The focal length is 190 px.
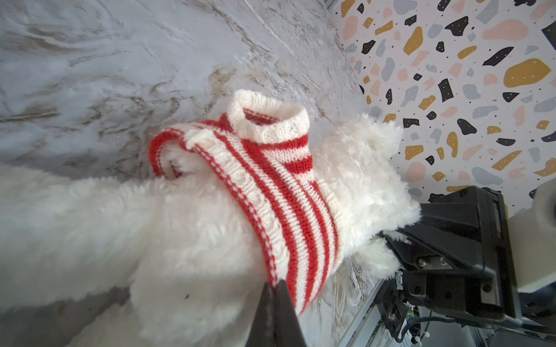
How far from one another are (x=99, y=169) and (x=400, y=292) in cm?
49.8

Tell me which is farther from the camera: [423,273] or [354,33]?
[354,33]

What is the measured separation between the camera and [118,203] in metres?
0.102

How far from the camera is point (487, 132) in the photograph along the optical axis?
1.663 ft

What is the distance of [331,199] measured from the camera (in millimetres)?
128

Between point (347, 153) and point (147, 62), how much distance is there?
233 mm

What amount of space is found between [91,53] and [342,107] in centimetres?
46.3

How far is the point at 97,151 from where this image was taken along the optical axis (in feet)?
0.551

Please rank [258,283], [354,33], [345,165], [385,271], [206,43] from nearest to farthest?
[258,283] < [345,165] < [385,271] < [206,43] < [354,33]

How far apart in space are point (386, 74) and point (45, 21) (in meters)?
0.737

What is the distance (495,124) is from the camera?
1.626ft

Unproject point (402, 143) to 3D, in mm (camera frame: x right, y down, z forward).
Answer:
(416, -118, 631)

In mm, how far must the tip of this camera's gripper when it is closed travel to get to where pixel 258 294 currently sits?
7

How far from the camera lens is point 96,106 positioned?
17.7 centimetres

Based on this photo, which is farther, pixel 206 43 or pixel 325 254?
pixel 206 43

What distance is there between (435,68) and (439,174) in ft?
0.927

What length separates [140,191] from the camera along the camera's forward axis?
4.28 inches

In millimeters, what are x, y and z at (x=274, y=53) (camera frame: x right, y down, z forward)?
(1, -231, 373)

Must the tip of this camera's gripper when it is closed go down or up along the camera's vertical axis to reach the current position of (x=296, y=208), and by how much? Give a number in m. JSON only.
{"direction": "up", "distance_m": 0.038}

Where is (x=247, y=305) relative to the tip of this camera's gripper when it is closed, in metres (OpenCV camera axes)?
(-0.012, 0.005, 0.001)

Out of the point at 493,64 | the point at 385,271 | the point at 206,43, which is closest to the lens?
the point at 385,271

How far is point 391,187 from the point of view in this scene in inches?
5.58

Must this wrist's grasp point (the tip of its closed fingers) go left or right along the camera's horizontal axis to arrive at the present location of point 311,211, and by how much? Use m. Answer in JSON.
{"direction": "right", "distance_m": 0.021}

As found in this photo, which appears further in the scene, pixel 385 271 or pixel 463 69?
pixel 463 69

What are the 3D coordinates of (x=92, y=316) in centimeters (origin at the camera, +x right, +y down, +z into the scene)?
(-13.1, 9.0, 14.0)

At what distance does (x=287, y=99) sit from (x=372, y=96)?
1.476 feet

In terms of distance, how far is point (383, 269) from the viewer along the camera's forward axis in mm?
179
